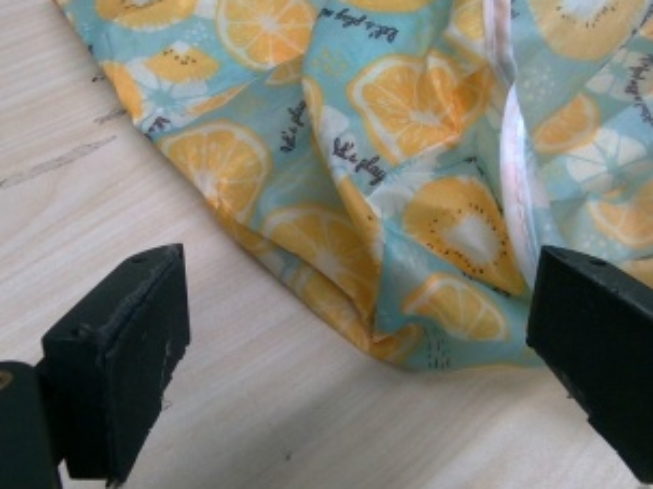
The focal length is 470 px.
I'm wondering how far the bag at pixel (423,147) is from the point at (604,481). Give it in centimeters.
I'd say 12.0 centimeters.
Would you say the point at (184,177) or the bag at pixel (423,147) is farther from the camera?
It would be the point at (184,177).
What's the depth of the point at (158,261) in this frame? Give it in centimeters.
Approximately 8.7 centimeters.
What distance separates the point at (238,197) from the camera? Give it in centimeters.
16.9 centimeters from the camera.
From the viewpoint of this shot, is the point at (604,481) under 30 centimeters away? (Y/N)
Y.
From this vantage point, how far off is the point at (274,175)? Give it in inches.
Approximately 6.5 inches.
